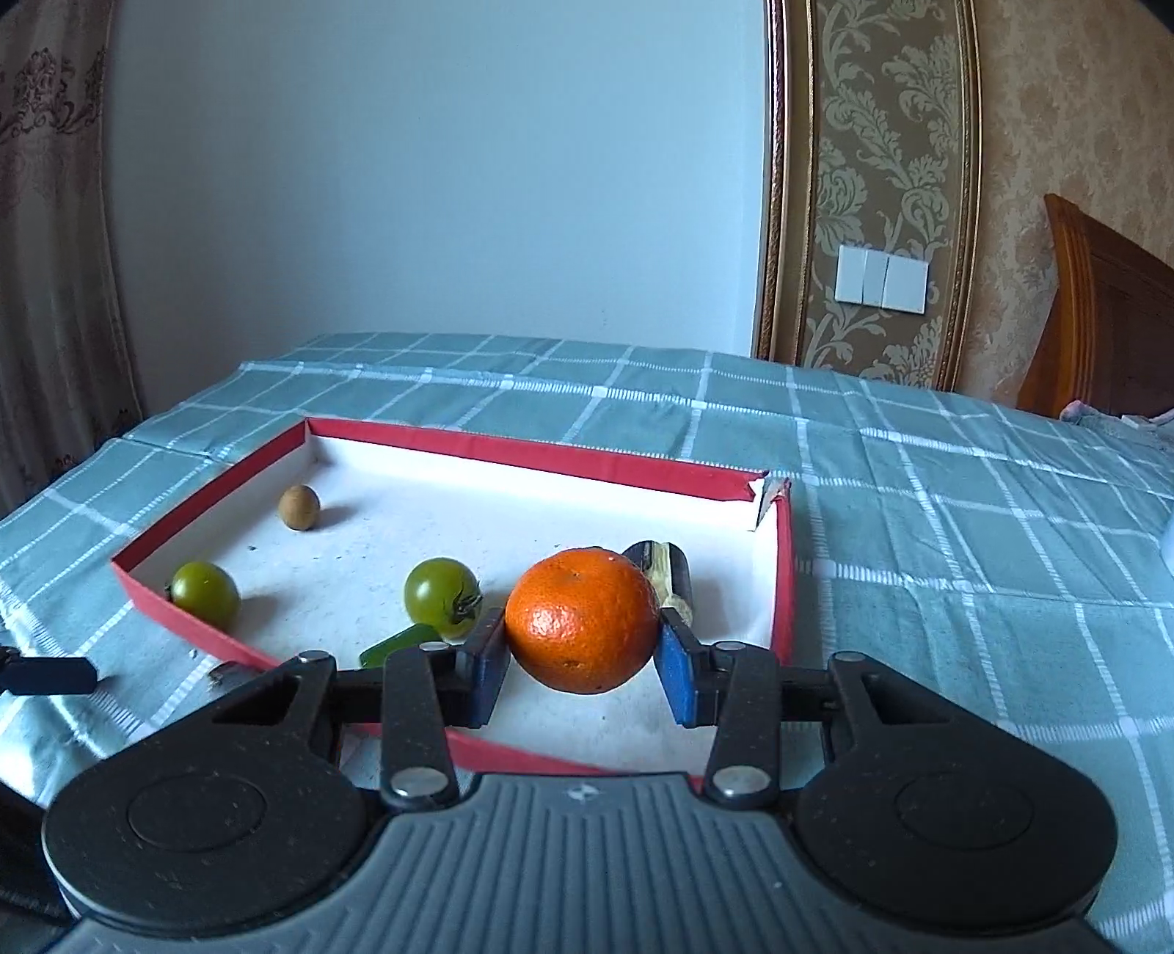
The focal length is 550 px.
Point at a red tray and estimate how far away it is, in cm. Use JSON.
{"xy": [512, 454], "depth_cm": 32.6}
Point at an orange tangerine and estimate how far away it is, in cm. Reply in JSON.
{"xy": [583, 620], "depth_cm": 12.1}
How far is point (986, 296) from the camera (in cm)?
77.7
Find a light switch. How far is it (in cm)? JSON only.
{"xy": [881, 278], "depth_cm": 72.8}
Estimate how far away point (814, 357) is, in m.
0.801
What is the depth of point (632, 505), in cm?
31.2
